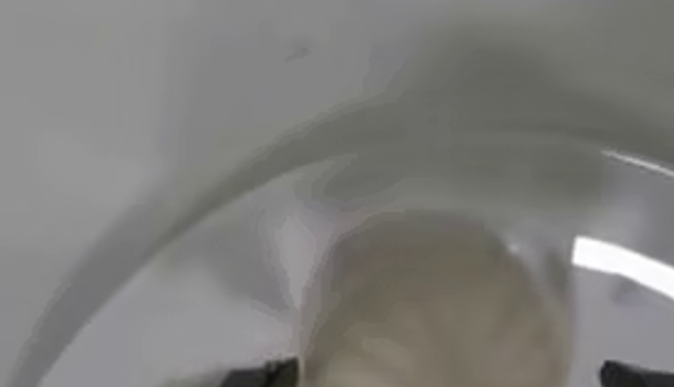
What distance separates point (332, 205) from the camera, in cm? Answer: 24.7
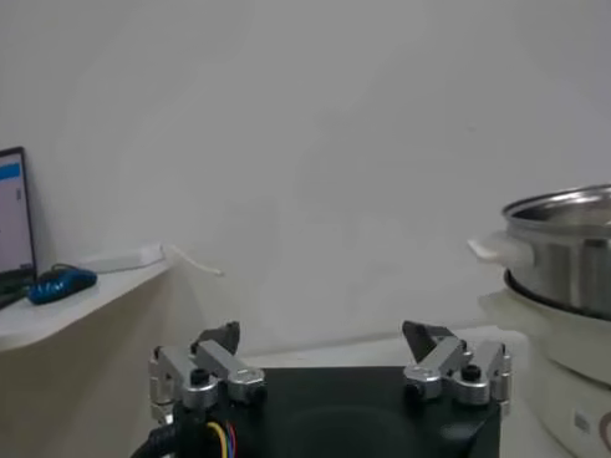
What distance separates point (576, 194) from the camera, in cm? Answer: 48.6
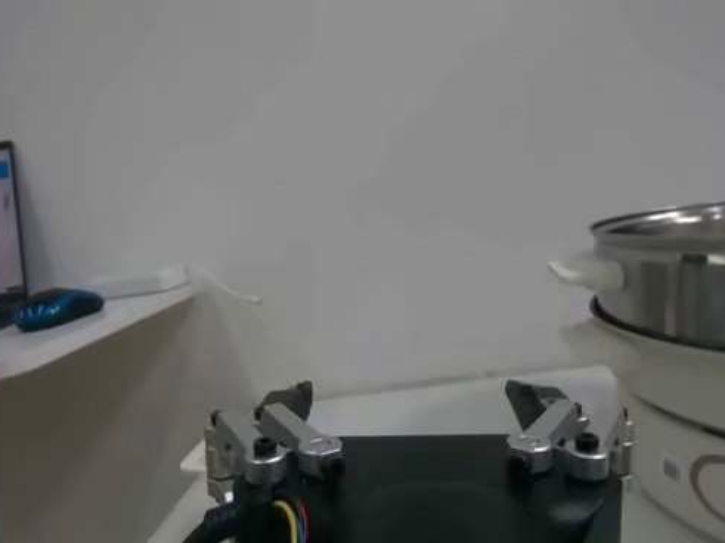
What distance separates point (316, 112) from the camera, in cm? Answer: 67.6
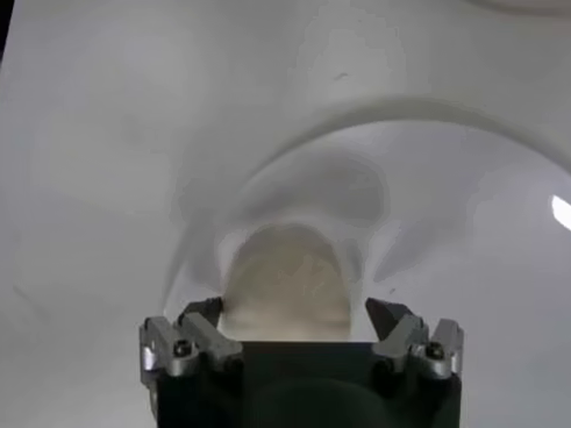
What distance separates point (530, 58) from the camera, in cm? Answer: 26.7
